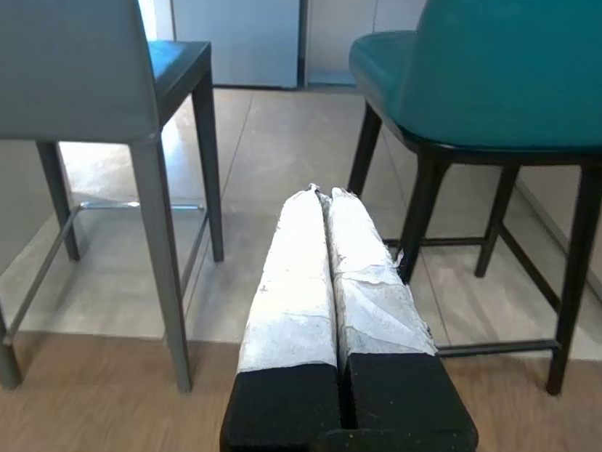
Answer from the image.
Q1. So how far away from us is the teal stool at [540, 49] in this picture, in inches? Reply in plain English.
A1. Approximately 21.1 in.

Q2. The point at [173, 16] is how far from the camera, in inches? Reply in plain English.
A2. The camera is 89.6 in from the point at [173, 16].

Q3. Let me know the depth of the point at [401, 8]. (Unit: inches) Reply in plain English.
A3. The point at [401, 8] sits about 92.0 in away.

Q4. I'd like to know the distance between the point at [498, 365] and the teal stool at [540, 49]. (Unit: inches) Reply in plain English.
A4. They're about 28.4 in apart.

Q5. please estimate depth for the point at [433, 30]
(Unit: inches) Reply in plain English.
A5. Estimated at 22.0 in.

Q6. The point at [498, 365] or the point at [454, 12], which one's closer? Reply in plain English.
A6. That would be the point at [454, 12].

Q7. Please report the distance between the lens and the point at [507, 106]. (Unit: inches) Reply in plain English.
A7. It's 23.1 in away.

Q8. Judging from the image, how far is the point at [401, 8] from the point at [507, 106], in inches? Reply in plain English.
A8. I get 78.6 in.

